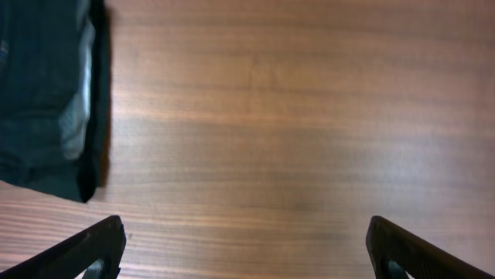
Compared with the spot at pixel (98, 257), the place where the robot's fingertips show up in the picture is higher.
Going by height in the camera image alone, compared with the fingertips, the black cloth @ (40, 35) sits higher.
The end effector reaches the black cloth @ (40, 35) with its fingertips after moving 271 mm to the left, 52 mm up and 279 mm forward.
